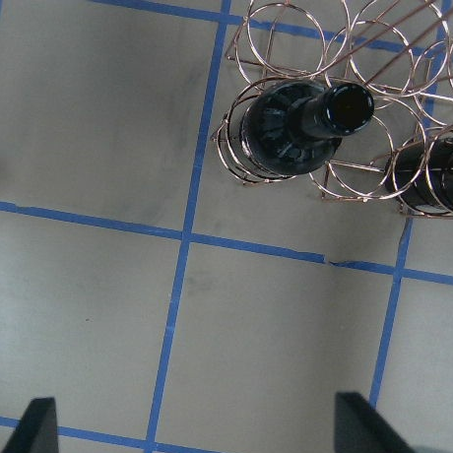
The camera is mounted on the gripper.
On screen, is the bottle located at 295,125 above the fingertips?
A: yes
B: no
A

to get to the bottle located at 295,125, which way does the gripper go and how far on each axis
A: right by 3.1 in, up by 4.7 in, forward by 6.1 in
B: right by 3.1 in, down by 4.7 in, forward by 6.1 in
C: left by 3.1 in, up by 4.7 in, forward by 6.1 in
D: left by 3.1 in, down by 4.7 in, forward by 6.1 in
A

